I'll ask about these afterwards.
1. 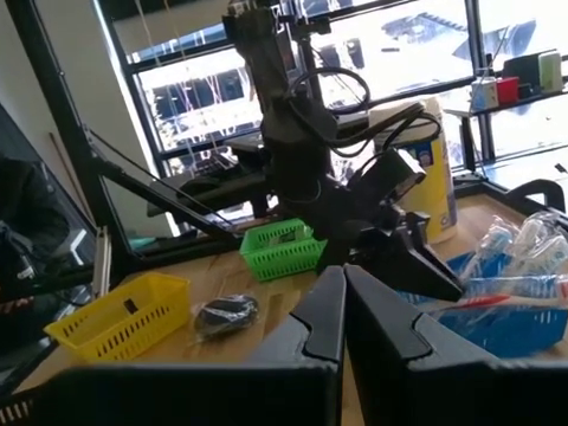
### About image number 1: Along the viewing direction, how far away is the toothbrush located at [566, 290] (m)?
approx. 0.29 m

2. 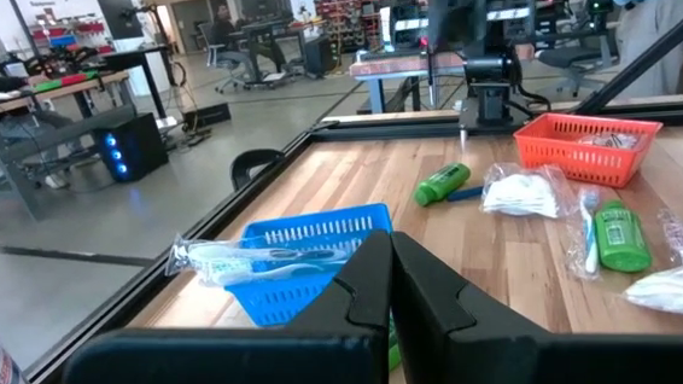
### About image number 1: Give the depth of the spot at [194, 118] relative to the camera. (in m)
approx. 3.46 m

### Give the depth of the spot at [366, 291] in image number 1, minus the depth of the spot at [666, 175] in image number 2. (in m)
-0.41 m

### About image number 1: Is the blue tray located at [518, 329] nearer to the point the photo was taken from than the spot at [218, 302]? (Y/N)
Y

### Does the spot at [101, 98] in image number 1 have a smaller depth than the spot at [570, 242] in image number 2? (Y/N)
N

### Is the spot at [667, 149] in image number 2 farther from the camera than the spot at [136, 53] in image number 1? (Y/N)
N

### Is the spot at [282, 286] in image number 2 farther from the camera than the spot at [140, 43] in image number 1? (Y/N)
N

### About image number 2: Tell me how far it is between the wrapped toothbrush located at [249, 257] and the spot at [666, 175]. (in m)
approx. 0.53 m

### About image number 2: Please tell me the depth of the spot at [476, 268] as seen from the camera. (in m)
approx. 0.39 m

